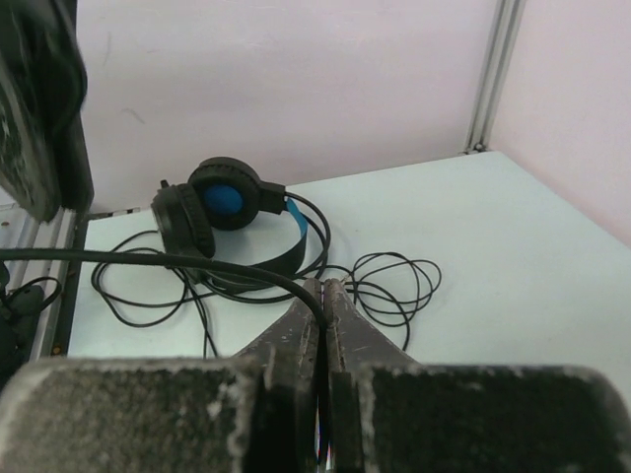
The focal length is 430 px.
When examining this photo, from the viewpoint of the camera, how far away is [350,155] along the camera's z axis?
30.68 inches

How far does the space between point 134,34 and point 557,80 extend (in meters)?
0.612

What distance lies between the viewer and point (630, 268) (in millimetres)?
530

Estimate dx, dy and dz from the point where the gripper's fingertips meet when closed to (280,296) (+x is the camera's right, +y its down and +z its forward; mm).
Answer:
(-43, 51, 348)

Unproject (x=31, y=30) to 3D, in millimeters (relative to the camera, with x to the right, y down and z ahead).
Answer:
(-94, -68, 141)

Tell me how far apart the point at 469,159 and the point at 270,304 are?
0.470 m

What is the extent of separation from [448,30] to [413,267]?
0.416 metres

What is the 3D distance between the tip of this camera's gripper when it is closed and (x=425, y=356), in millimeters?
324

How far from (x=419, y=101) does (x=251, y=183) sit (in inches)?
14.72

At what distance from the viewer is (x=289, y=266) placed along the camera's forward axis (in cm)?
50.4

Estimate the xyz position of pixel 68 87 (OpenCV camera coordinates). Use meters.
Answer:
(-0.086, -0.052, 0.149)

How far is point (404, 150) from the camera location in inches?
31.70

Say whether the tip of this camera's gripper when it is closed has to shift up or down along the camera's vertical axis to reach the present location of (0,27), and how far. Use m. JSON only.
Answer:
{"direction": "up", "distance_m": 0.083}

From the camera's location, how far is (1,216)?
24.70 inches

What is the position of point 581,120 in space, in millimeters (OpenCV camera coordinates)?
(386, -169, 604)

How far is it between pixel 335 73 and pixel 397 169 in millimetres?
189

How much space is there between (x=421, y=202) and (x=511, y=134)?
25.0 centimetres

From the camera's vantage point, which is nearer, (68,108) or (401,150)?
(68,108)

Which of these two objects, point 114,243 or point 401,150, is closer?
point 114,243

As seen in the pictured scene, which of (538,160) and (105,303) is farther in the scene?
(538,160)

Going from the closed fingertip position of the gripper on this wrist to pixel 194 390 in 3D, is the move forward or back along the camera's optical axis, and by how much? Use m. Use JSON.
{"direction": "back", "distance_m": 0.116}

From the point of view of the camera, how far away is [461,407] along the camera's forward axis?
3.2 centimetres

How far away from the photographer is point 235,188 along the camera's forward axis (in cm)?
55.2

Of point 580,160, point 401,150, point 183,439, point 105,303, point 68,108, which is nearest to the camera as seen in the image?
point 183,439

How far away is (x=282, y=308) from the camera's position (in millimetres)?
486

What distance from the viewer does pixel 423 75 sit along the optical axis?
0.723 m

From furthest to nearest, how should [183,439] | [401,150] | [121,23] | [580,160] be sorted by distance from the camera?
[401,150] > [580,160] > [121,23] > [183,439]
